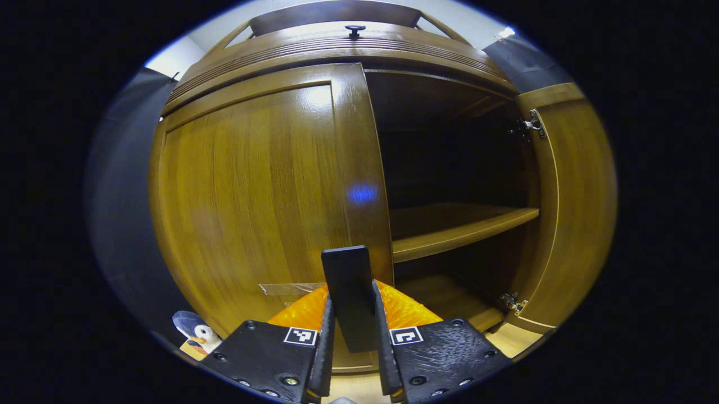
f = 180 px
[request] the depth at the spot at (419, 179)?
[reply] ~46.1 centimeters
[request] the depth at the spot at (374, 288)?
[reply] ~11.8 centimeters
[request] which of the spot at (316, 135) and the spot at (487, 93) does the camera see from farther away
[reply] the spot at (487, 93)
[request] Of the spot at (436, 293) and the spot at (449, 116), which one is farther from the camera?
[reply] the spot at (436, 293)
